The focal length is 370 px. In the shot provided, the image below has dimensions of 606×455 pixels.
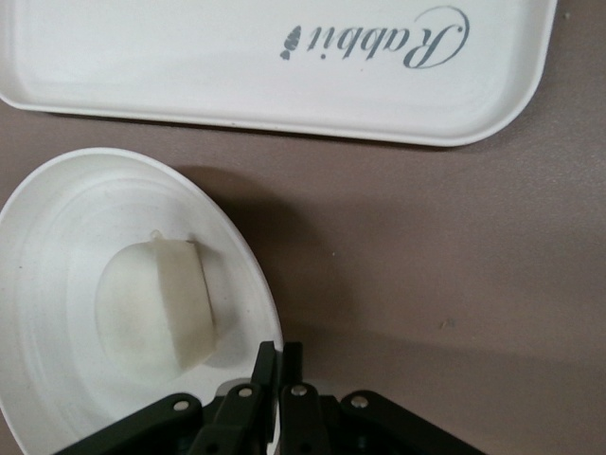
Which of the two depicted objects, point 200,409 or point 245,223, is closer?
point 200,409

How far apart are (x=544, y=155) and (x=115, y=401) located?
25.9cm

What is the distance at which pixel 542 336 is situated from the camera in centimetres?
16.7

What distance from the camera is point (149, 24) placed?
7.85 inches

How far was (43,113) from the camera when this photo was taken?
228 millimetres

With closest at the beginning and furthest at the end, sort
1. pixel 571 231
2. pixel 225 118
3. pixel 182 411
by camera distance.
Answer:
1. pixel 182 411
2. pixel 571 231
3. pixel 225 118

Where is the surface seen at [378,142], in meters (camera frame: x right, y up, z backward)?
(0.035, 0.042, -0.178)

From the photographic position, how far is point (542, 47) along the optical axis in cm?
15.0

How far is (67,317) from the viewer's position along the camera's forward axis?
212mm

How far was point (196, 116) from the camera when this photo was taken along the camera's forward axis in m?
0.196

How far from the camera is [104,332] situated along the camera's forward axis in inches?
6.65

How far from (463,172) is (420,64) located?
5.3 cm

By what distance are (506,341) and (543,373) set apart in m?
0.021

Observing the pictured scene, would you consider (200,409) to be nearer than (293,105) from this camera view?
Yes

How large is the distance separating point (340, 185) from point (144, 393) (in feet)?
0.531

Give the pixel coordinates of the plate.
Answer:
(57,209)

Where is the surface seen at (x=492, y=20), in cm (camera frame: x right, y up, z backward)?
(8.1, 9.0, -15.7)

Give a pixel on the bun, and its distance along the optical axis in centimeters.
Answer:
(156,303), 16.1 centimeters

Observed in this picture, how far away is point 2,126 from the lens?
237 millimetres
